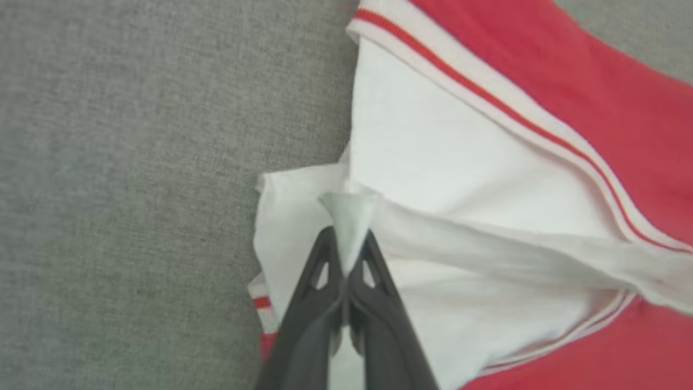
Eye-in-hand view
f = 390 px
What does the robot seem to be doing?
Handling or folding a garment
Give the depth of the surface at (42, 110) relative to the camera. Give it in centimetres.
Approximately 11.3 cm.
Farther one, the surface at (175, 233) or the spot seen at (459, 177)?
The spot seen at (459, 177).
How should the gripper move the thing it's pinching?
Keep a firm pinch on the white fabric and lift it slowly so that it doesn't slip or bunch up.
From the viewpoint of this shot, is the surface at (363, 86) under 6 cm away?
No.
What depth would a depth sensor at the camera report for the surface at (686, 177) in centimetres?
Approximately 19.2 cm.
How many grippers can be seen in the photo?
Just one
